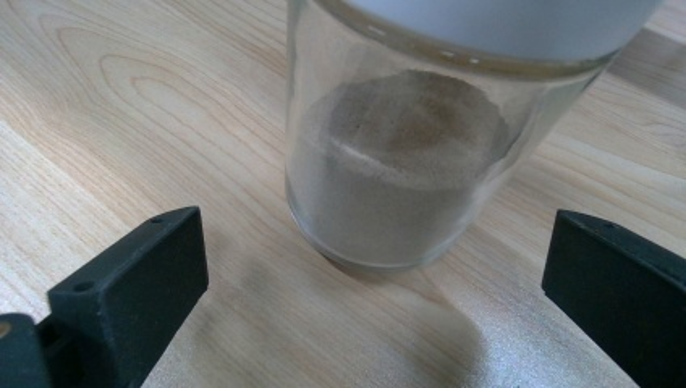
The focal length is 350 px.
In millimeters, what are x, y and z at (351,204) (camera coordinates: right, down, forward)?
(3, 3, 96)

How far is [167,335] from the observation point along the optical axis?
7.0 cm

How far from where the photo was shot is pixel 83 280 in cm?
5.5

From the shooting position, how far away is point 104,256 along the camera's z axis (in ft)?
0.202

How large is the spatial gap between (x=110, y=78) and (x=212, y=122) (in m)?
0.056

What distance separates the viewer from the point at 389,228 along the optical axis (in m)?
0.102

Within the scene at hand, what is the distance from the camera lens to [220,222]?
13.2cm

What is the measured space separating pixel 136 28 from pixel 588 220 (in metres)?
0.222

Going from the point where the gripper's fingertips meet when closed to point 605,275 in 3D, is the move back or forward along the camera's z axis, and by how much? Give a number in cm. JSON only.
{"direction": "back", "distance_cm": 3.6}

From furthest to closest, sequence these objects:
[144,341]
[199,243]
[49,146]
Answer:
[49,146] → [199,243] → [144,341]

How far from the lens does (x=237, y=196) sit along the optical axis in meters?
0.139

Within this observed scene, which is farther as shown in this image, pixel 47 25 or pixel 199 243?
pixel 47 25

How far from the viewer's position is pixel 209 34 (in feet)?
0.639

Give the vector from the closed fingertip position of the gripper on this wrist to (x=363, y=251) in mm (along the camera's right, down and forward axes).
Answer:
(-2, 12, 2)

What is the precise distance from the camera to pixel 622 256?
0.238ft

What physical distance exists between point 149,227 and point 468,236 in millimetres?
115

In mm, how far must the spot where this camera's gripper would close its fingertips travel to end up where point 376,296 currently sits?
32

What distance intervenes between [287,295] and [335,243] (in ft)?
0.081

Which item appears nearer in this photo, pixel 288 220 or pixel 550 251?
pixel 550 251

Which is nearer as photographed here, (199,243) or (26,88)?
(199,243)

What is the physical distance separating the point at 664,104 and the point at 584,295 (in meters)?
0.213

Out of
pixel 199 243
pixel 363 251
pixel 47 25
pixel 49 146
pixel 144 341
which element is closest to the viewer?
pixel 144 341

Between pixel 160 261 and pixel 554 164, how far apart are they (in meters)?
0.178

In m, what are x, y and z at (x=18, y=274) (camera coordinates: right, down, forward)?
(-0.103, 0.026, 0.111)

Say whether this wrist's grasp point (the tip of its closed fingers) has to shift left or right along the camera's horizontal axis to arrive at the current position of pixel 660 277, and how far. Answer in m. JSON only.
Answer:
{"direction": "right", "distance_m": 0.051}

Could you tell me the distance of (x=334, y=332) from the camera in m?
0.115

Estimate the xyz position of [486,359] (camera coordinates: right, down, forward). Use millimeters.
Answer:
(48, 56, 117)
